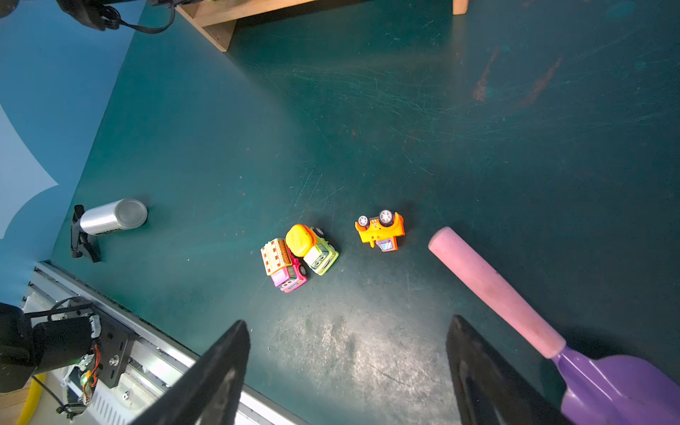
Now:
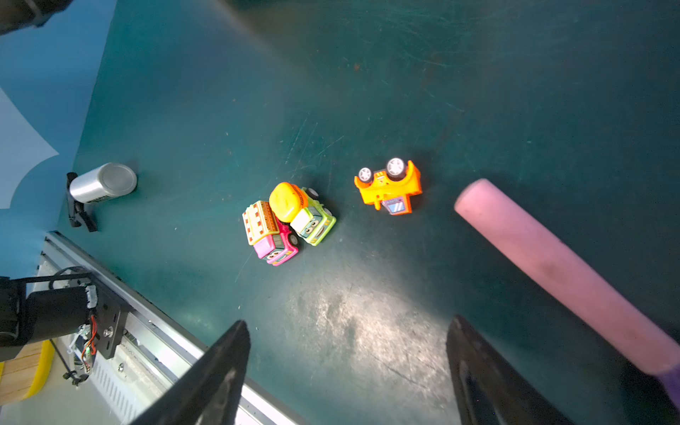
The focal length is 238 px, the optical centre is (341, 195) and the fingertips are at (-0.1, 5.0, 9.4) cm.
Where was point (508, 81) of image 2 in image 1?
[463, 156]
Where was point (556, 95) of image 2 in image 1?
[494, 169]
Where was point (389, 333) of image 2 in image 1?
[382, 345]
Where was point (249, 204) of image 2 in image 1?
[267, 241]
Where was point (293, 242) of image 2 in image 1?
[303, 272]
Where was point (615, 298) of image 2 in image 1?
[527, 309]
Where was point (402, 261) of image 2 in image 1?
[391, 287]
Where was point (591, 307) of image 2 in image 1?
[514, 316]
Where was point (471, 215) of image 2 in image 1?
[439, 253]
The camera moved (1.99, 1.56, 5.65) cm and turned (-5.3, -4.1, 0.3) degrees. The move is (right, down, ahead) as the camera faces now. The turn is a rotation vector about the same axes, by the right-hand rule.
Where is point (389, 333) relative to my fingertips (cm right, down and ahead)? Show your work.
Same point in image 1: (382, 345)
Lens distortion: small, but non-square pixels can throw off triangulation
Estimated depth ~ 17.4 cm
Right of the camera ~ 3.5 cm
Down from the camera ~ 9.5 cm
From the fingertips = (right, down, depth) - fingertips = (3.5, 9.5, 17.4) - (-0.1, 5.0, 9.4) = (3.6, 4.5, 8.0) cm
If I closed now, would that point be between the fingertips? no
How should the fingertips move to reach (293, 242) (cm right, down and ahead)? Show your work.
Same point in image 1: (303, 272)
Lens distortion: small
Corrected for the turn = (303, 272) rotated by (5.3, 4.1, -0.3) degrees = (321, 248)
Shift in x = 321 - 293 = 28 px
Pixels from centre = 321 - 341 = -20 px
Depth = (focal length * move right - pixels from centre * move ahead) / shift = (238 * 1.99 - (-20) * 5.65) / 28 = (473.62 - (-113)) / 28 = 586.62 / 28 = 21.0 cm
Right of the camera ~ -4.2 cm
Down from the camera ~ 3.9 cm
From the fingertips = (right, down, depth) - fingertips = (-4.2, 3.9, 21.0) - (-0.1, 5.0, 9.4) = (-4.1, -1.1, 11.6) cm
If I closed now, would that point be between the fingertips? no
